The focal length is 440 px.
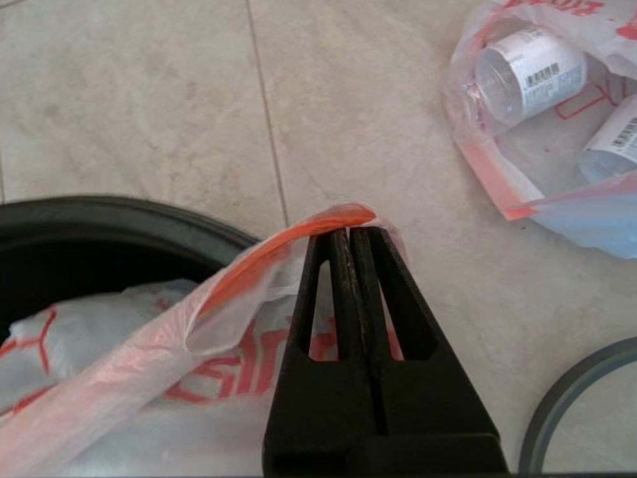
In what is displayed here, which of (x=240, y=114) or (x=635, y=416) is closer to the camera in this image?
(x=635, y=416)

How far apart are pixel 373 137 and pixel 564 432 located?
11.33 inches

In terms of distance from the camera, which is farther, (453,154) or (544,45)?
(453,154)

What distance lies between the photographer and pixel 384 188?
0.38 meters

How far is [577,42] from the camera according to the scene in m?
0.28

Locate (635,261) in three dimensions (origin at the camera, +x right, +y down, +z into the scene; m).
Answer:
(0.250, 0.018, 0.344)

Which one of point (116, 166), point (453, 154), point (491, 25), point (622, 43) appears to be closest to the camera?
point (622, 43)

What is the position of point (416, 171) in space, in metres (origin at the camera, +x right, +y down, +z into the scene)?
(0.085, -0.058, 0.379)

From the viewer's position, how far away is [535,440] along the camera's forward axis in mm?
347

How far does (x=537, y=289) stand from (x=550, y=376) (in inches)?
2.79

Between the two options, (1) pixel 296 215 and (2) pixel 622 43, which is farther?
(1) pixel 296 215

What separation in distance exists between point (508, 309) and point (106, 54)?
463 millimetres

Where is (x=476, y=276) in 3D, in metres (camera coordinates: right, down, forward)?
(0.132, 0.032, 0.366)

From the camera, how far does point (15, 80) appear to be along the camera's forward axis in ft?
1.53

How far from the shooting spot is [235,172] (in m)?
0.41

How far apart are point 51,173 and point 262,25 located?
0.873ft

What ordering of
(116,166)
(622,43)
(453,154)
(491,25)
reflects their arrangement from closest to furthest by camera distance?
(622,43), (491,25), (453,154), (116,166)

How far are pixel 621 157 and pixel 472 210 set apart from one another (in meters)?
0.11

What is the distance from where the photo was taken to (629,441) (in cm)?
33.7

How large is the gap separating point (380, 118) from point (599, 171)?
0.18 m

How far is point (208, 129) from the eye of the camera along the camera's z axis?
16.71 inches

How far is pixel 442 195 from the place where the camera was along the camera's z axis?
1.227 ft

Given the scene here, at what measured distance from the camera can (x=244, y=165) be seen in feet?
1.35
